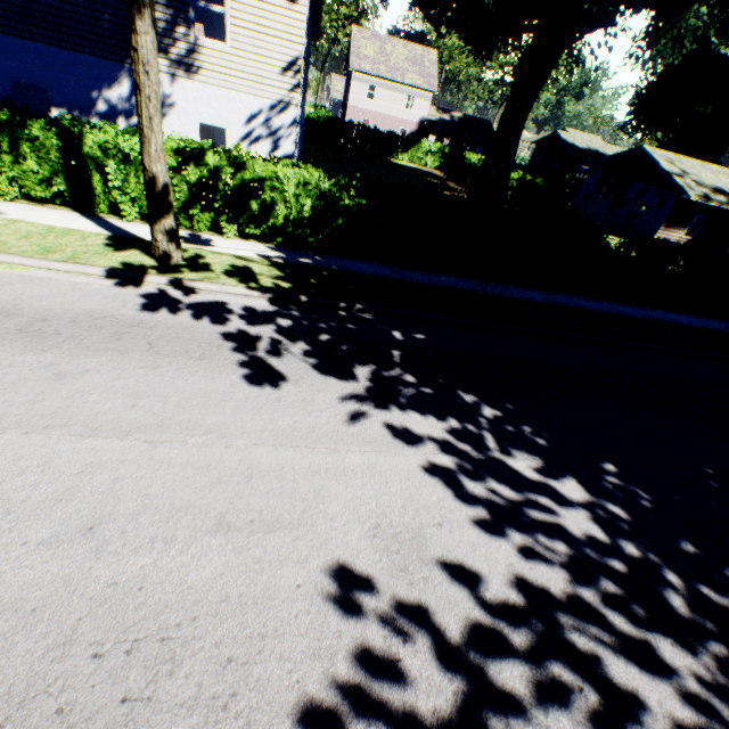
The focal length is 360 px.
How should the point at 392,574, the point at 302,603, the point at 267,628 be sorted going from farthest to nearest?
1. the point at 392,574
2. the point at 302,603
3. the point at 267,628

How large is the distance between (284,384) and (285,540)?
2683 millimetres

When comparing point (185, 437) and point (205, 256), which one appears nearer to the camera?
point (185, 437)

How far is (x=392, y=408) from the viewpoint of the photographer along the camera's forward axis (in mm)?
6215

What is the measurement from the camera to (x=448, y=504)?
4879mm

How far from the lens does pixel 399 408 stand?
20.5 feet

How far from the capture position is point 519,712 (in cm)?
324

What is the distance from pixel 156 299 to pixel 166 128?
7.69 metres

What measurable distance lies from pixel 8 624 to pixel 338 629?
9.07 ft

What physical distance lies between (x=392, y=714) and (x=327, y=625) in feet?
2.79

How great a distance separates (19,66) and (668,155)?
37.5 m

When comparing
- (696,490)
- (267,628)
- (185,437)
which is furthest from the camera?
(696,490)

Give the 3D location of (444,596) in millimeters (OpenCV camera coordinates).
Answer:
(863, 2490, 3916)

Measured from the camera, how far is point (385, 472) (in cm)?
509

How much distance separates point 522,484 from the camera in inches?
213

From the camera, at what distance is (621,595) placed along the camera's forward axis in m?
4.34

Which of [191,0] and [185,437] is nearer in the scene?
[185,437]

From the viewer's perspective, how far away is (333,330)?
7.88 m

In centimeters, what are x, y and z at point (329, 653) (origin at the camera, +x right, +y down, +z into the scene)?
(-32, 263, 332)

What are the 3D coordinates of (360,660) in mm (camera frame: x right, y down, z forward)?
(-36, 2696, 3324)

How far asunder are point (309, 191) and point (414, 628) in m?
10.1

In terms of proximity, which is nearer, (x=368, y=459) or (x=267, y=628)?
(x=267, y=628)

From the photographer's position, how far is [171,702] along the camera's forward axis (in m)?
2.86
